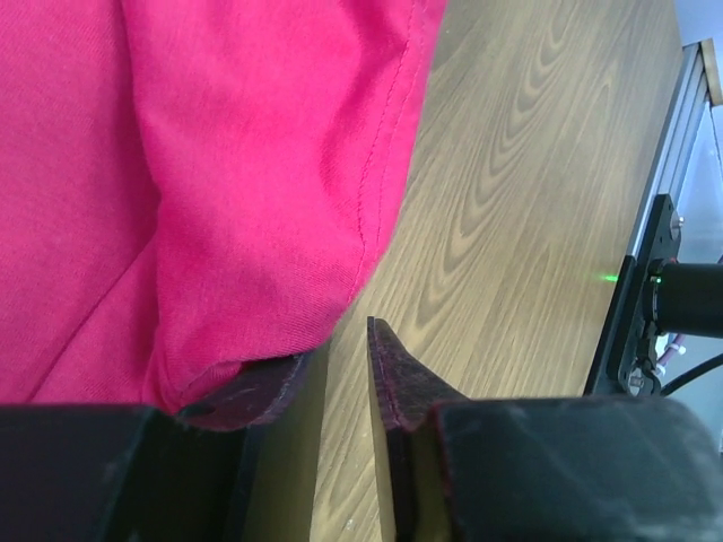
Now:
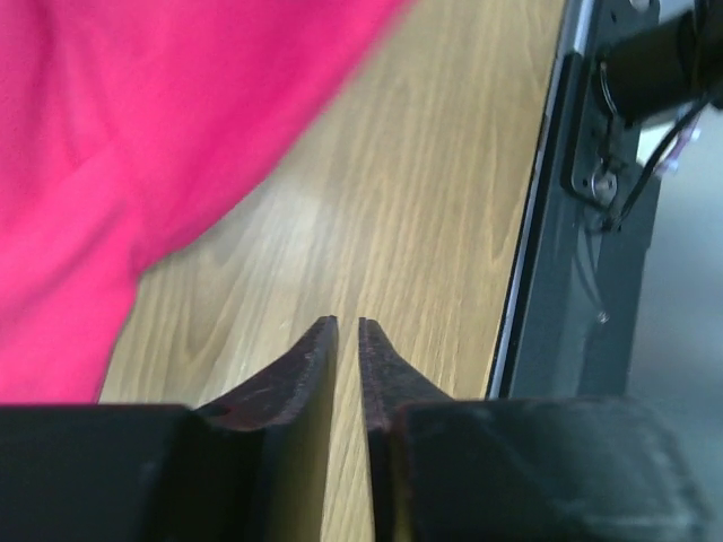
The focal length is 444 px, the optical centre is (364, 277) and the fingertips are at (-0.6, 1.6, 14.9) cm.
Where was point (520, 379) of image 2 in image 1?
out of view
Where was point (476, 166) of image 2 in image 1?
[568, 340]
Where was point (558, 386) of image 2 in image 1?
out of view
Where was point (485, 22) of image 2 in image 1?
[597, 212]
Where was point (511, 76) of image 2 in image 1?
[601, 265]
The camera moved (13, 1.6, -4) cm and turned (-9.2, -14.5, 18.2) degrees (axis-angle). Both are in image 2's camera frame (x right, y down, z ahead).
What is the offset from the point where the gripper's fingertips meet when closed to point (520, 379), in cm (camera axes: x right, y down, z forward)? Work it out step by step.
In image 1: out of view, so can't triangulate
Depth ~ 30.2 cm
Right of the camera = (x - centre x) * depth / focal length = (520 - 364) * 30.2 / 444 = 10.6 cm
Down from the camera = (y - centre y) * depth / focal length = (379 - 277) * 30.2 / 444 = 6.9 cm
Offset = (right, down, depth) - fingertips = (10.6, 6.9, 30.2) - (-0.6, 1.6, 14.9) = (11.2, 5.3, 15.3) cm
Would the fingertips close on that exact spot? no
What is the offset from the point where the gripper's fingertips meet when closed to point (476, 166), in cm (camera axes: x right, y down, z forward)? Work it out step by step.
In image 1: (568, 340)
Lens distortion: small
Without the rotation = (568, 340) rotated by (9.2, 14.5, -18.2) degrees = (725, 175)
Shift in x = 725 - 476 = 249 px
Pixels from centre = 725 - 364 = 361 px
Depth = (focal length * move right - pixels from centre * move ahead) / shift = (444 * 13 - 361 * (-4)) / 249 = (5772 - (-1444)) / 249 = 7216 / 249 = 29.0 cm
Right of the camera = (x - centre x) * depth / focal length = (476 - 364) * 29.0 / 444 = 7.3 cm
Down from the camera = (y - centre y) * depth / focal length = (166 - 277) * 29.0 / 444 = -7.2 cm
Offset = (right, down, depth) - fingertips = (7.3, -7.2, 29.0) - (-0.6, 1.6, 14.9) = (7.9, -8.8, 14.1) cm
Would the fingertips close on that exact spot? no
